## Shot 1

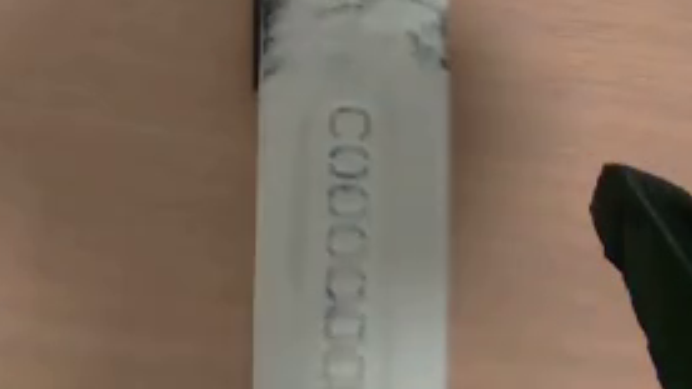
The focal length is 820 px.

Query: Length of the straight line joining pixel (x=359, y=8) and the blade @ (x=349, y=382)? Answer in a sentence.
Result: Between pixel (x=359, y=8) and the blade @ (x=349, y=382), the distance is 89 millimeters.
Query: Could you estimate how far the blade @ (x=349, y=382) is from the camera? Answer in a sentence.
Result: The picture puts the blade @ (x=349, y=382) at a depth of 184 millimeters.
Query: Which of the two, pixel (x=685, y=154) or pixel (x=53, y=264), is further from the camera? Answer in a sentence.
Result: Looking at pixel (x=685, y=154) and pixel (x=53, y=264), the one further back is pixel (x=685, y=154).
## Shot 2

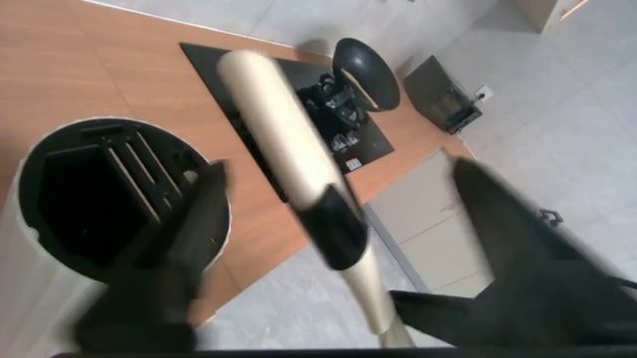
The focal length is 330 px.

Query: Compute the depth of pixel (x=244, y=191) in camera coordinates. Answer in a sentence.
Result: The scene depth at pixel (x=244, y=191) is 590 millimeters.
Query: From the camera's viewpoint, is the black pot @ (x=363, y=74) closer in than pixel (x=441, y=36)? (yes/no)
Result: Yes.
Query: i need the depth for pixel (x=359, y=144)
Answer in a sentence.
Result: Looking through the camera, pixel (x=359, y=144) is about 952 millimeters away.
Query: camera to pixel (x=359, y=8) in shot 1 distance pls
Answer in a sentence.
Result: The z-distance from the camera to pixel (x=359, y=8) in shot 1 is 204 millimeters.
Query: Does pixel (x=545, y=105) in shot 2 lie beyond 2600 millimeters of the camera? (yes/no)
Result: No.
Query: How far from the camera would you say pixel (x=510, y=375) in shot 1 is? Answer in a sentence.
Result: From the lens, pixel (x=510, y=375) in shot 1 is about 203 millimeters away.
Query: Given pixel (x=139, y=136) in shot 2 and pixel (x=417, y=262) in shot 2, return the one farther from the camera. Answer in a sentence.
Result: In terms of distance to the camera, between pixel (x=139, y=136) in shot 2 and pixel (x=417, y=262) in shot 2 the larger belongs to pixel (x=417, y=262) in shot 2.
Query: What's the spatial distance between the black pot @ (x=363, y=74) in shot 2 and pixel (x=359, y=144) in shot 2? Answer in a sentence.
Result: The real-world distance between the black pot @ (x=363, y=74) in shot 2 and pixel (x=359, y=144) in shot 2 is approximately 256 millimeters.
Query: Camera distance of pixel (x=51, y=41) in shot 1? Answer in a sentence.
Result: The depth of pixel (x=51, y=41) in shot 1 is 208 millimeters.
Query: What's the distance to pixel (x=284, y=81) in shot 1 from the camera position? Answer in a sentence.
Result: From the lens, pixel (x=284, y=81) in shot 1 is about 201 millimeters away.
